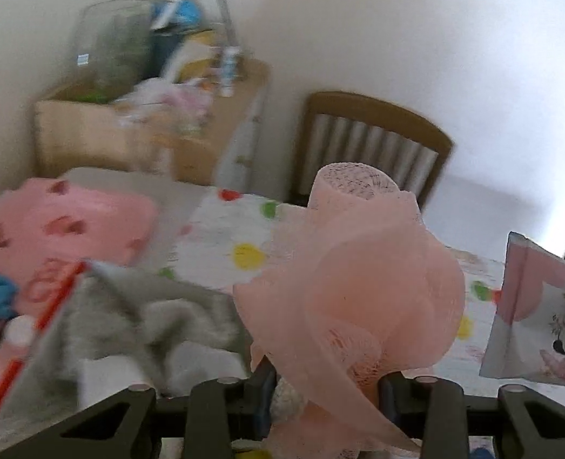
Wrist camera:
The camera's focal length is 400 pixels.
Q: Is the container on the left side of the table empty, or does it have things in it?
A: It has several soft-looking grey and white things in it.
Q: What's the straight distance from the wooden chair at (374,143) over to the dotted tablecloth at (234,235)? (Unit: cm)
A: approx. 78.7 cm
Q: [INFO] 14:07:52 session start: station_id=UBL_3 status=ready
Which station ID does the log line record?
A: UBL_3
Q: Depth ordering question: the wooden chair at (374,143) in front of the dotted tablecloth at (234,235) relative to the camera? Write 1 for yes and 0 for no.
A: 0
Q: Depth to the point at (153,116), please. (Unit: cm)
A: approx. 55.7 cm
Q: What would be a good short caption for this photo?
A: Gripper holding a sheer peach bundle
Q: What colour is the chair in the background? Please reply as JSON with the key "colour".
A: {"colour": "brown"}
